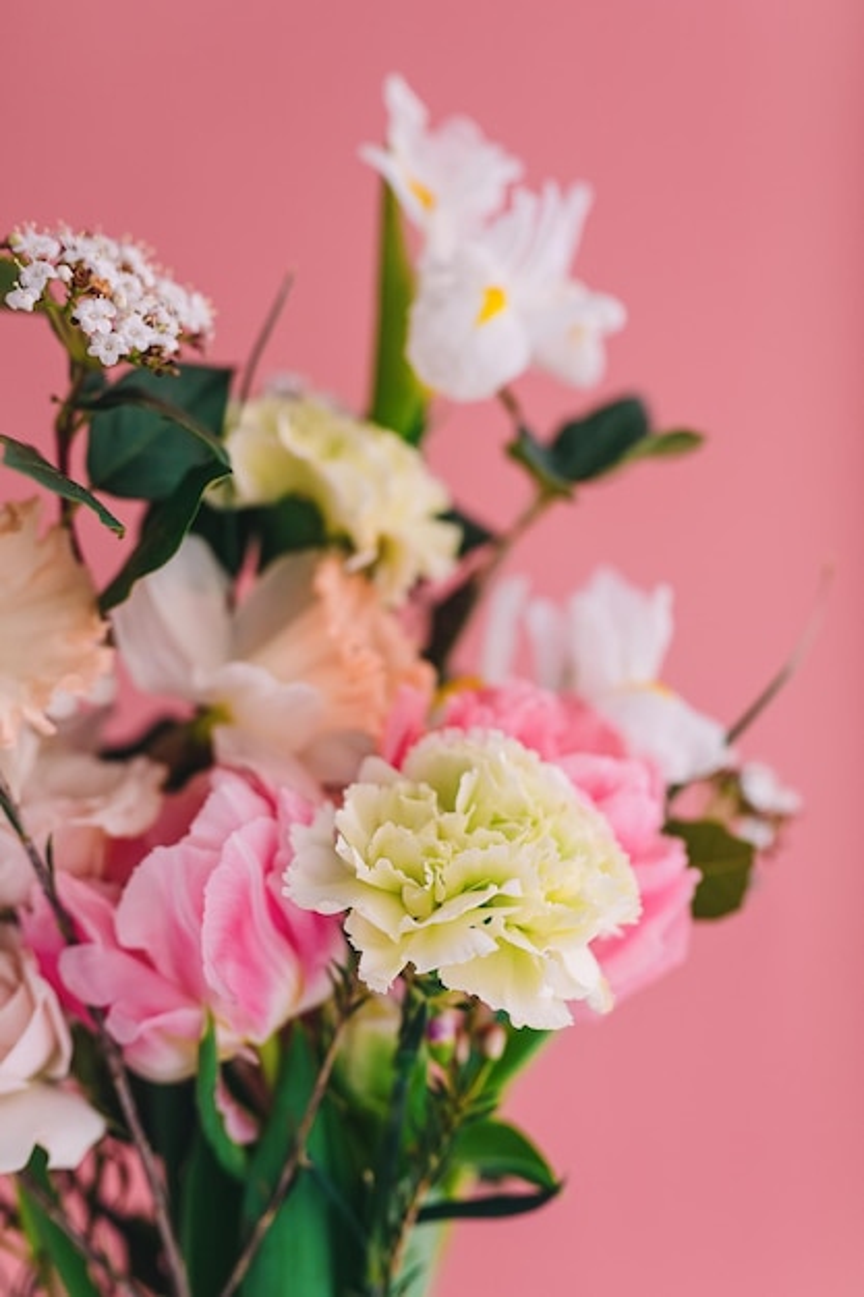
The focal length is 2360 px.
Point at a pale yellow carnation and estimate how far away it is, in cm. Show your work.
Position in the image: (473, 875)
Edges: (320, 817), (614, 929)
Apparent span = sqrt((614 - 320)**2 + (929 - 817)**2) = 315 px
True span ~ 5.9 cm
Distance = focal length * true span / apparent span = 2360 * 5.9 / 315 = 44.2 cm
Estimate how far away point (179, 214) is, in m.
0.721
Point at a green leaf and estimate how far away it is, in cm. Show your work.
Position in the image: (394, 332)
Edges: (386, 185), (407, 440)
Apparent span = sqrt((407 - 386)**2 + (440 - 185)**2) = 256 px
True span ~ 6.1 cm
Distance = focal length * true span / apparent span = 2360 * 6.1 / 256 = 56.2 cm
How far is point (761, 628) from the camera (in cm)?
80.5
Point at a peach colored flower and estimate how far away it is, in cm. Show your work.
Position in the image: (272, 661)
Edges: (123, 608), (429, 690)
Apparent span = sqrt((429 - 123)**2 + (690 - 608)**2) = 317 px
True span ~ 6.9 cm
Distance = focal length * true span / apparent span = 2360 * 6.9 / 317 = 51.4 cm
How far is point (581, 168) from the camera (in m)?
0.785
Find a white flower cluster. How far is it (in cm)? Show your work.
Position in the image: (487, 260)
Edges: (396, 77), (566, 380)
Apparent span = sqrt((566 - 396)**2 + (380 - 77)**2) = 347 px
True span ~ 8.1 cm
Distance = focal length * true span / apparent span = 2360 * 8.1 / 347 = 55.1 cm
